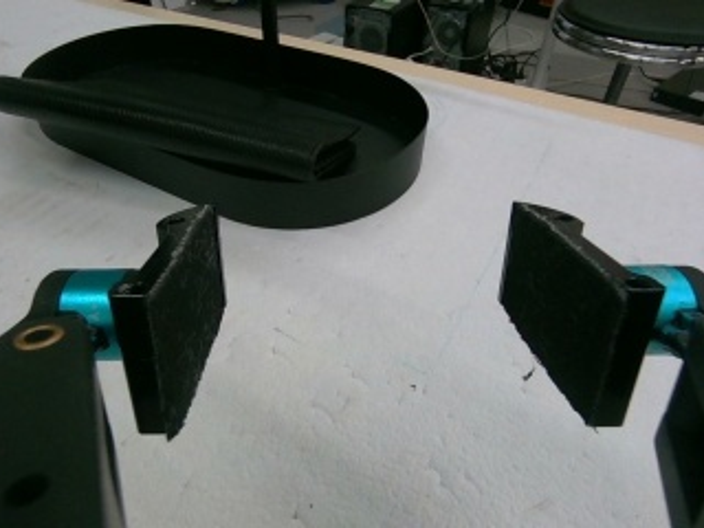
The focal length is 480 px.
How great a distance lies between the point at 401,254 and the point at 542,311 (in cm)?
13.1

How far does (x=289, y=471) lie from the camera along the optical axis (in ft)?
0.51

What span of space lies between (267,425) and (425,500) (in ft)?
0.19

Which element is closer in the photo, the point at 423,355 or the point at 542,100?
the point at 423,355

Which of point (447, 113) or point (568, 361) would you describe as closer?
point (568, 361)

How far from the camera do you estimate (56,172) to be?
11.10 inches

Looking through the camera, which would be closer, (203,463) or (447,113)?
(203,463)

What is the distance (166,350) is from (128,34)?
389 mm

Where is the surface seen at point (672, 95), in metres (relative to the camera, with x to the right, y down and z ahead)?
(1.072, -0.565, 1.658)

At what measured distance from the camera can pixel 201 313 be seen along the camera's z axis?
0.10 metres

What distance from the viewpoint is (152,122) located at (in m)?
0.23

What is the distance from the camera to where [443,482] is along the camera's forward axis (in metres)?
0.15

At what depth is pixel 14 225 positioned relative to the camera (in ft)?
0.80

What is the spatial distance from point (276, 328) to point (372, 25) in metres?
1.51

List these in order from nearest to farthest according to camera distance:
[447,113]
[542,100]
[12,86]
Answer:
[12,86]
[447,113]
[542,100]

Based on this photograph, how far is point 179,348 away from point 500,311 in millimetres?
151

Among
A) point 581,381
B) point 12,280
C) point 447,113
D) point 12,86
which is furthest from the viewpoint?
point 447,113

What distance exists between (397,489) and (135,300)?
111 millimetres

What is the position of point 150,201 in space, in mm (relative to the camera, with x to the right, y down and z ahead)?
(-113, -35, 262)

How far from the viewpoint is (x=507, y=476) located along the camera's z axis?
155mm

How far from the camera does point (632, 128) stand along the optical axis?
1.148 feet

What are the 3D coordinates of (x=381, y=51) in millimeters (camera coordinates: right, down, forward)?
(93, -676, 1526)

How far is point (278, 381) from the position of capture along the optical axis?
17.9 centimetres
